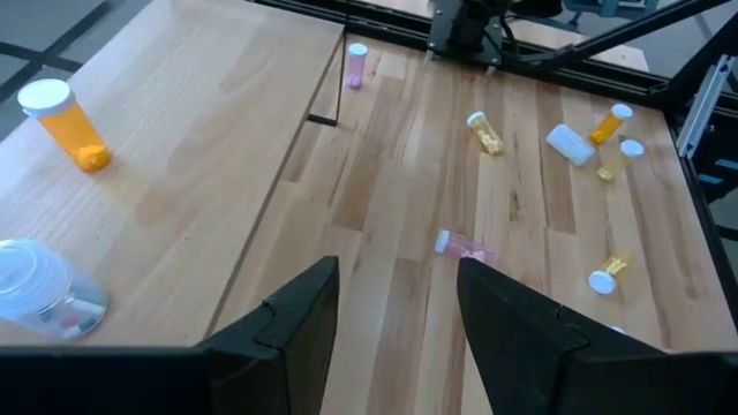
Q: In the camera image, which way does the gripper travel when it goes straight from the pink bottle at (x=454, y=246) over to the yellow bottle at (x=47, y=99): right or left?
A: Left
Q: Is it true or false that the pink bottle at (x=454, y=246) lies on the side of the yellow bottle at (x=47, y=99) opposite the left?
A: True
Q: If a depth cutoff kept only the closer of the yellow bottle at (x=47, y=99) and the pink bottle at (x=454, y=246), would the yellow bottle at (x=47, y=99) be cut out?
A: No
